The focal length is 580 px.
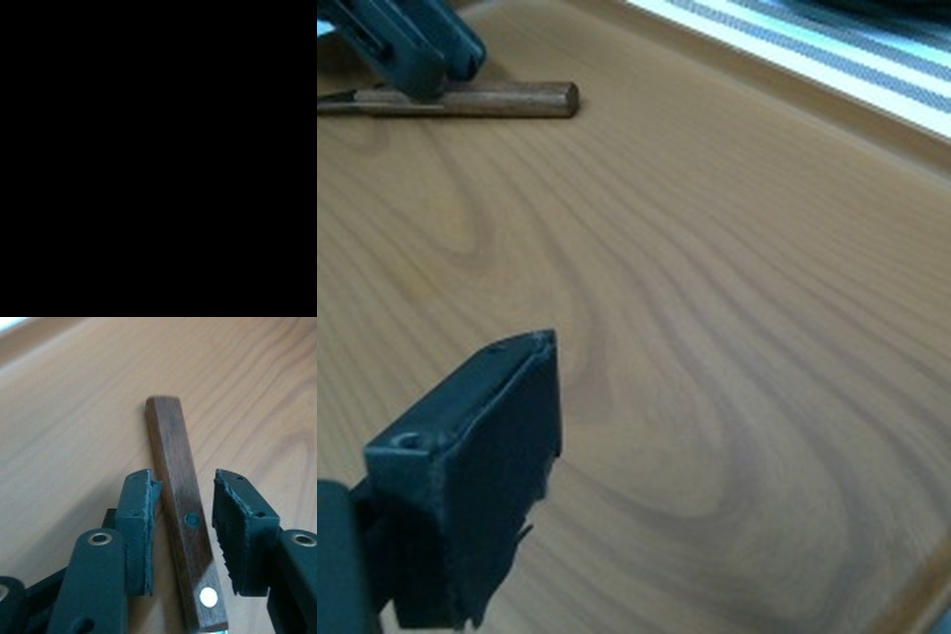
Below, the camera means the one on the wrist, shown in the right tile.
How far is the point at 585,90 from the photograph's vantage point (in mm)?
266

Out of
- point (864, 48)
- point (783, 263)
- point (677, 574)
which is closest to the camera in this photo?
point (677, 574)

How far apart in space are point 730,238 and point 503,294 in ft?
0.25

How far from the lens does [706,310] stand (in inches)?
6.66

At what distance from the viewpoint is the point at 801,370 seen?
14.9 cm

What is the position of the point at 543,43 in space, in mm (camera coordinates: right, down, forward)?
(-46, -141, 306)

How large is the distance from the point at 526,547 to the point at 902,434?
0.302 feet

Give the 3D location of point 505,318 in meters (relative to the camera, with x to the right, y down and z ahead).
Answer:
(-0.038, 0.000, 0.184)

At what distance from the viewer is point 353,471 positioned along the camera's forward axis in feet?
0.53

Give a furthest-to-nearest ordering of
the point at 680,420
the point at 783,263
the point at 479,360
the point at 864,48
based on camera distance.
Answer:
the point at 864,48
the point at 783,263
the point at 680,420
the point at 479,360

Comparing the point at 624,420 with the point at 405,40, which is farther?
the point at 405,40

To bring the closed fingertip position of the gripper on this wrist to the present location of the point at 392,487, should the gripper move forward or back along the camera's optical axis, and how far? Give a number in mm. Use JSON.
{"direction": "back", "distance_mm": 44}

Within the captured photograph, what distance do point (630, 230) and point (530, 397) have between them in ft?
0.40

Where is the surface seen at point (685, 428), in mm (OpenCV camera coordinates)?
(13, 29, 146)

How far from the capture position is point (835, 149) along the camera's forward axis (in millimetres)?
205

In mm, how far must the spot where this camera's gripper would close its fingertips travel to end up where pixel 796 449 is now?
37

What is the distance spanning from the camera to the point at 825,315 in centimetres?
15.8

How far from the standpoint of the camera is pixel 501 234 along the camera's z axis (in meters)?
0.21

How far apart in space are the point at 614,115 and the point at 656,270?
9.8cm

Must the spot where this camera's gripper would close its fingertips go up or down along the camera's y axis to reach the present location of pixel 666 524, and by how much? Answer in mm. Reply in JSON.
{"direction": "down", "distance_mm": 39}

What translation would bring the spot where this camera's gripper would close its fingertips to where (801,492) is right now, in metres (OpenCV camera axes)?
(0.012, 0.032, 0.018)

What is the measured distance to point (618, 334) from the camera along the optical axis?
170 millimetres

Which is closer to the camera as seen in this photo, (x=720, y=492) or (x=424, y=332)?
(x=720, y=492)

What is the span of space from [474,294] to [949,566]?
15.5 cm

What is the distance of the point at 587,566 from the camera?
0.13 meters

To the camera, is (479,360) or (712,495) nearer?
(479,360)
